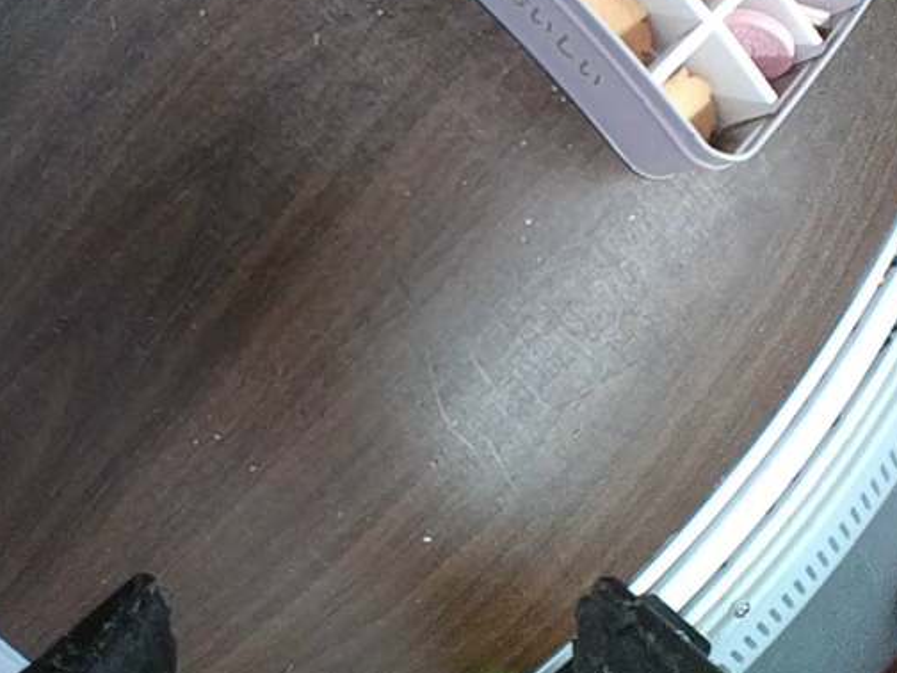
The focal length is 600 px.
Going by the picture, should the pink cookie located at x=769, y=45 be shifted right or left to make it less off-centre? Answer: left
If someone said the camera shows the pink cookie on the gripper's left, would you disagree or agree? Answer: disagree
